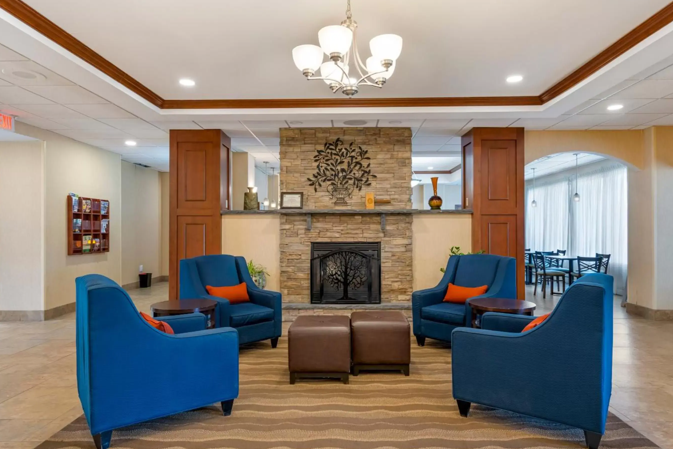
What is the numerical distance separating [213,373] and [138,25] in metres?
2.65

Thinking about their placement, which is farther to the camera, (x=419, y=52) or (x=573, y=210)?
(x=573, y=210)

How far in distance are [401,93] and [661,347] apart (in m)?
3.94

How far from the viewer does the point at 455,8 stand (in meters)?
3.08

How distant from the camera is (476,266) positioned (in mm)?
4679

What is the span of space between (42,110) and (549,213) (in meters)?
10.6

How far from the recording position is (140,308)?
261 inches

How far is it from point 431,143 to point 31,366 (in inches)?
238

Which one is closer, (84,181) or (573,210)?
(84,181)

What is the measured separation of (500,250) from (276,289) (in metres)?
3.29

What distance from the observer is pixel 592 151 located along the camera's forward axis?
250 inches

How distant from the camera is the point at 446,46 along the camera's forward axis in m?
3.71

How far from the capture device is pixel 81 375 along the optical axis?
8.06 feet

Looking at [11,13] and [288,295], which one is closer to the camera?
[11,13]

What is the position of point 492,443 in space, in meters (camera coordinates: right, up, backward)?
(0.89, -1.25, -2.43)

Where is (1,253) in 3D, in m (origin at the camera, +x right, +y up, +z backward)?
(-4.66, -0.41, -6.08)

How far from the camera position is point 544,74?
4379 mm

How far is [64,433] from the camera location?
8.50 ft

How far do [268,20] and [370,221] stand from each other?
3.44 meters

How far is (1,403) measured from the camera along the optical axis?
3.11 m

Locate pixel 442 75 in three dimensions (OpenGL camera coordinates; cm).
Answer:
(108, 152, -440)

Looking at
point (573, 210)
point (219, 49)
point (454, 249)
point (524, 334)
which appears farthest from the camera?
point (573, 210)

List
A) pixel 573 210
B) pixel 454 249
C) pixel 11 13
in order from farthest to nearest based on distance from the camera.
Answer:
pixel 573 210
pixel 454 249
pixel 11 13
